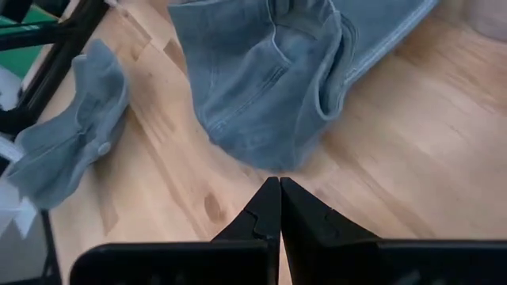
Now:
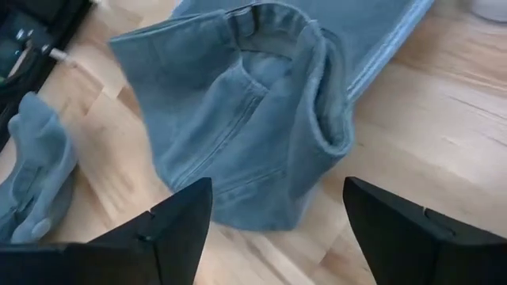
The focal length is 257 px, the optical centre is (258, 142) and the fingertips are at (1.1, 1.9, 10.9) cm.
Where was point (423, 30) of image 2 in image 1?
[426, 30]
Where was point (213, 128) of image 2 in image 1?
[244, 88]
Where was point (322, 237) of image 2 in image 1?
[314, 181]
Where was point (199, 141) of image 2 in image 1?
[232, 97]
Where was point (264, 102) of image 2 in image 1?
[288, 73]
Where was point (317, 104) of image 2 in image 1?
[326, 82]
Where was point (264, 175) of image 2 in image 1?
[278, 130]
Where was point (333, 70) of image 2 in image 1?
[343, 57]
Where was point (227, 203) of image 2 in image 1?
[249, 147]
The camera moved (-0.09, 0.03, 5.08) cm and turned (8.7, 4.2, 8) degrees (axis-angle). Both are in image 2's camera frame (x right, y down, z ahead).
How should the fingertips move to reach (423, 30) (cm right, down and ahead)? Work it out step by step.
In image 1: (426, 30)
Lens distortion: small
With the camera's turn undone = (426, 30) rotated by (-8.7, -4.2, -8) degrees = (379, 59)
Disparity in x = 379 − 423 = -44 px
Pixels from centre = 379 − 258 = 121 px
Depth = (focal length × move right − pixels from centre × move ahead) / disparity = (257 × (-0.09) − 121 × 5.08) / (-44) = (-23.13 − 614.68) / (-44) = -637.81 / (-44) = 14.5 cm
Right of the camera = (x − centre x) × depth / focal length = (423 − 258) × 14.5 / 257 = 9.3 cm
Down from the camera = (y − centre y) × depth / focal length = (30 − 142) × 14.5 / 257 = -6.3 cm
From the fingertips = (right, down, depth) − fingertips = (9.3, -6.3, 14.5) − (1.1, 1.9, 10.9) = (8.2, -8.2, 3.6) cm
If I closed now, would that point be between the fingertips? no
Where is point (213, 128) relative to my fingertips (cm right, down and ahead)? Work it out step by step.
In image 1: (244, 88)
Lens distortion: small
With the camera's turn undone = (244, 88) rotated by (-8.7, -4.2, -8) degrees = (221, 131)
Disparity in x = 221 − 213 = 8 px, too small to triangulate
Estimated depth ≈ 18.6 cm
Right of the camera = (x − centre x) × depth / focal length = (213 − 258) × 18.6 / 257 = -3.3 cm
Down from the camera = (y − centre y) × depth / focal length = (128 − 142) × 18.6 / 257 = -1.0 cm
From the fingertips = (right, down, depth) − fingertips = (-3.3, -1.0, 18.6) − (1.1, 1.9, 10.9) = (-4.4, -2.9, 7.7) cm
If I closed now, would that point be between the fingertips? no
